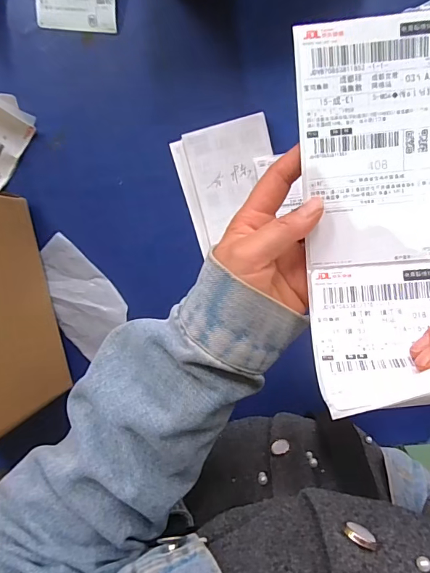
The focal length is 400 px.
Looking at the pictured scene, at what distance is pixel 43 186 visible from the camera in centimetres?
42.2

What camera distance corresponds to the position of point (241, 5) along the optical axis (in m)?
0.376

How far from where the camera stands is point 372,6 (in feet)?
1.216

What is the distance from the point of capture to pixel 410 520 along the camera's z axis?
0.206 m

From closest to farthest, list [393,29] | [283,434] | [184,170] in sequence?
1. [393,29]
2. [283,434]
3. [184,170]

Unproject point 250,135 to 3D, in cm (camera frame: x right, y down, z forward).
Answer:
(3.4, -13.9, 37.7)

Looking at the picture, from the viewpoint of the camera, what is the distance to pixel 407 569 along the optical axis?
0.167m

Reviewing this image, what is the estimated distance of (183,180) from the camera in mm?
400

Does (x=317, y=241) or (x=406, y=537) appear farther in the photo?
(x=317, y=241)

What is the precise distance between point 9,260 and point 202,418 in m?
0.248

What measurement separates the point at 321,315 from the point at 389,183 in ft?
0.277

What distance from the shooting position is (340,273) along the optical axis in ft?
0.780

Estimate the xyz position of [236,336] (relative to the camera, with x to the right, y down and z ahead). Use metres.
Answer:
(0.013, 0.028, 0.219)

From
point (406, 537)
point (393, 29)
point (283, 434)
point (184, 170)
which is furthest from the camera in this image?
point (184, 170)

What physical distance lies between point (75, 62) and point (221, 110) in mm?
146

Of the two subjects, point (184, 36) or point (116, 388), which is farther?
point (184, 36)

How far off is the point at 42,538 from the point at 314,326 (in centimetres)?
20.1

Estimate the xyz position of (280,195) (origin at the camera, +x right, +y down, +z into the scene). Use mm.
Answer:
(40, -54, 240)

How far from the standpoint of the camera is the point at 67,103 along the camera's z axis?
407 millimetres

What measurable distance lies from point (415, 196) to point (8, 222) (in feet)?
1.106

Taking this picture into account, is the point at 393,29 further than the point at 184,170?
No

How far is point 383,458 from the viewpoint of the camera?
37.1cm

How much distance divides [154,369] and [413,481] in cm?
29.0
